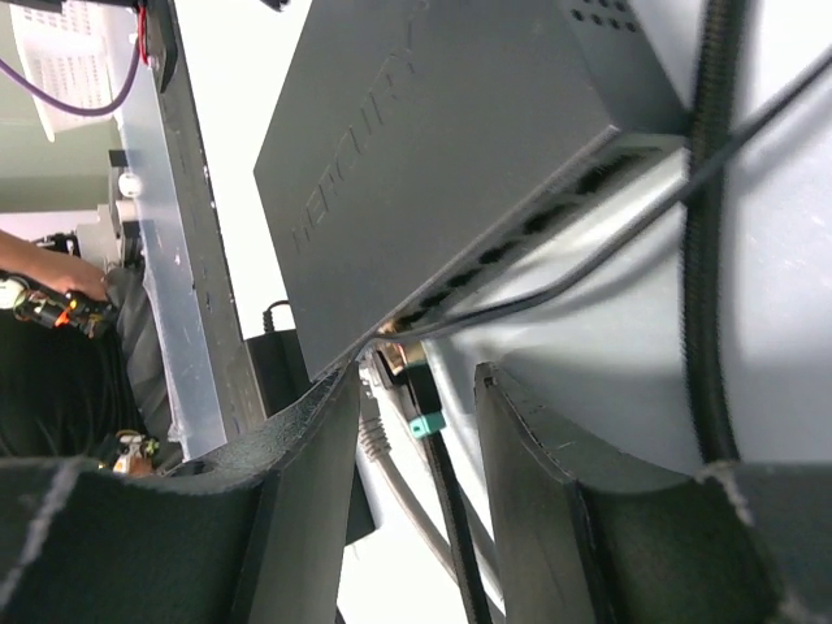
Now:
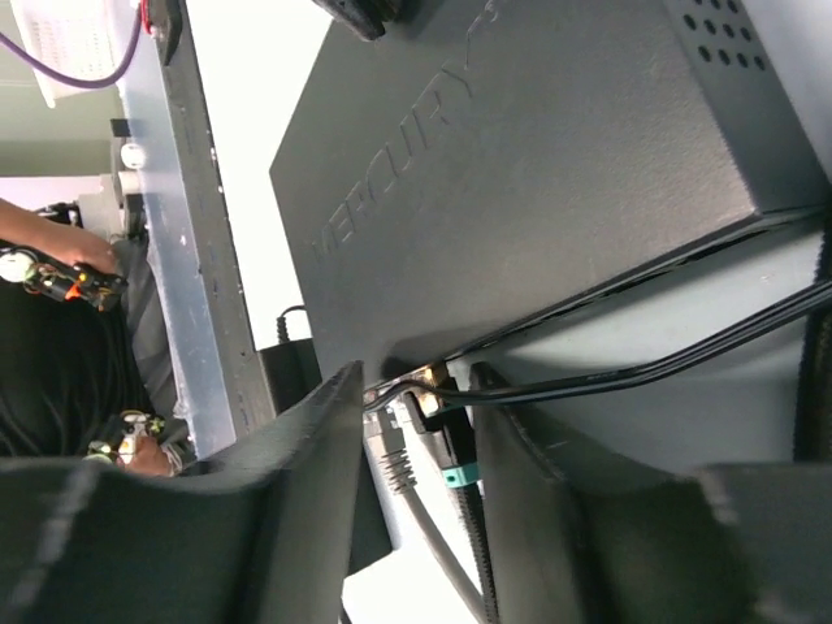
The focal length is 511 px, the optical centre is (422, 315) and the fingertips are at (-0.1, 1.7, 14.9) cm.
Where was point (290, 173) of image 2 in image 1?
[271, 169]
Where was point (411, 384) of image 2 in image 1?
[376, 337]
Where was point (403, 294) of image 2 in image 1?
[369, 260]
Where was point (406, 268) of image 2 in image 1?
[370, 235]
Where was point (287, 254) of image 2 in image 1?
[271, 246]
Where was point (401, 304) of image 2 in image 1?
[367, 270]
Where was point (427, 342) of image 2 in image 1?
[389, 300]
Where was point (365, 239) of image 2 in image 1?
[336, 216]
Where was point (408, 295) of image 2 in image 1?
[373, 260]
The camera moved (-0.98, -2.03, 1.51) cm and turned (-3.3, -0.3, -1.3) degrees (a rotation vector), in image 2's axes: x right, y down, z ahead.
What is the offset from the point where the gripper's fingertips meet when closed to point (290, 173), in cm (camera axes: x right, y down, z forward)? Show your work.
Match in image 1: (271, 169)
Lens distortion: small
Without the rotation = (271, 169) rotated by (3.3, 0.3, 1.3) degrees = (275, 133)
Shift in y = 133 − 173 = -40 px
Pixels from centre = 133 − 315 = -182 px
Depth = (focal length × move down − pixels from centre × move ahead) ÷ shift = (511 × (-2.03) − (-182) × 1.51) ÷ (-40) = (-1037.33 − (-274.82)) ÷ (-40) = -762.51 ÷ (-40) = 19.1 cm
Right of the camera = (x − centre x) × depth ÷ focal length = (290 − 422) × 19.1 ÷ 511 = -4.9 cm
Down from the camera = (y − centre y) × depth ÷ focal length = (173 − 315) × 19.1 ÷ 511 = -5.3 cm
Offset = (right, down, depth) − fingertips = (-4.9, -5.3, 19.1) − (-0.1, 1.7, 14.9) = (-4.8, -7.0, 4.2) cm
Between the fingers? no
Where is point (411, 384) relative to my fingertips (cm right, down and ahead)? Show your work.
Match in image 1: (376, 337)
Lens distortion: small
Without the rotation = (376, 337) rotated by (3.3, 0.3, 1.3) degrees = (379, 307)
Shift in y = 307 − 384 = -77 px
Pixels from centre = 307 − 315 = -8 px
Depth = (focal length × move down − pixels from centre × move ahead) ÷ shift = (511 × (-2.03) − (-8) × 1.51) ÷ (-77) = (-1037.33 − (-12.08)) ÷ (-77) = -1025.25 ÷ (-77) = 13.3 cm
Right of the camera = (x − centre x) × depth ÷ focal length = (411 − 422) × 13.3 ÷ 511 = -0.3 cm
Down from the camera = (y − centre y) × depth ÷ focal length = (384 − 315) × 13.3 ÷ 511 = 1.8 cm
Offset = (right, down, depth) − fingertips = (-0.3, 1.8, 13.3) − (-0.1, 1.7, 14.9) = (-0.2, 0.1, -1.6) cm
Between the fingers? maybe
